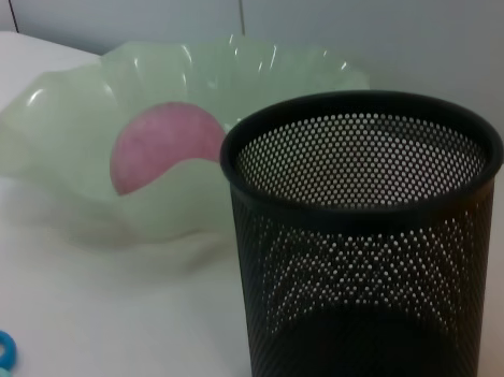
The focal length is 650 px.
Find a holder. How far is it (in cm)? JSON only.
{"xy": [361, 256], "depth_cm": 17.2}
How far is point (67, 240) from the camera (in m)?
0.357
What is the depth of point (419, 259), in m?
0.175
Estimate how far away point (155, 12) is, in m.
0.600
